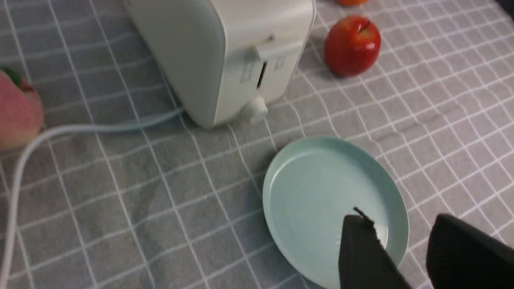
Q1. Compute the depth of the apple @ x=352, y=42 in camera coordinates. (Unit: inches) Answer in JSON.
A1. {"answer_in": 19.7}

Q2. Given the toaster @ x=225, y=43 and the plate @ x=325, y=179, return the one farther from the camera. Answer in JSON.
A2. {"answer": "plate"}

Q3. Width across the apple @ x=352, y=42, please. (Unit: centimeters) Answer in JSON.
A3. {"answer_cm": 7.6}

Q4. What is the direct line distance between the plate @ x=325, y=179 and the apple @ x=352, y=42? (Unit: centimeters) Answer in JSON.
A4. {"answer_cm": 19.3}

